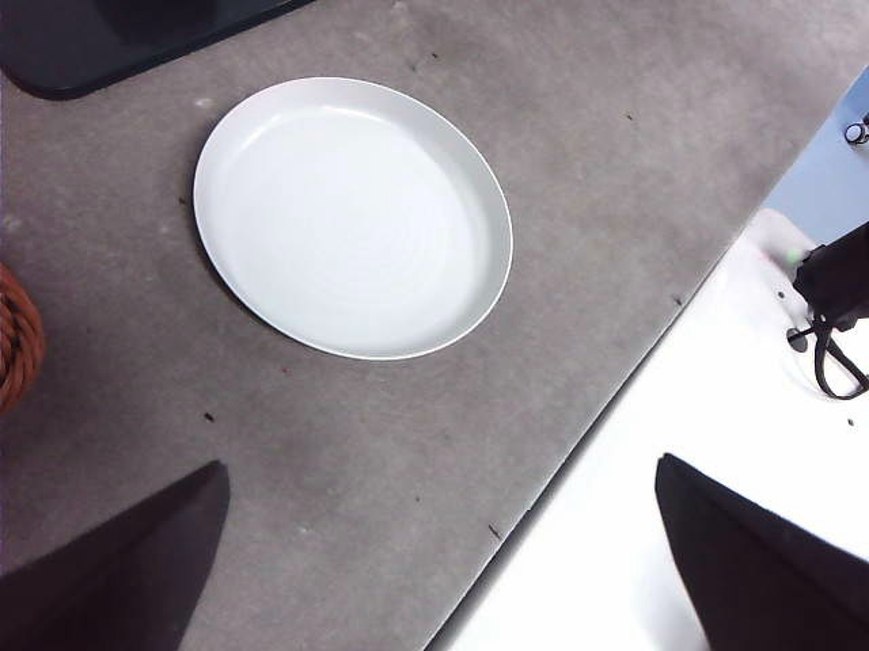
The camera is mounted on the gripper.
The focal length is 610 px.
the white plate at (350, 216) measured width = 7.4 inches
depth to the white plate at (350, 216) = 14.5 inches
